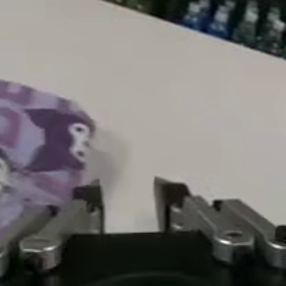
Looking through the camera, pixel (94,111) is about 0.354 m away.
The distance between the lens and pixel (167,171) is 0.315 m.
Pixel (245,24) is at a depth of 1.292 m.
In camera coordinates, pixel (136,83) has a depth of 0.404 m.
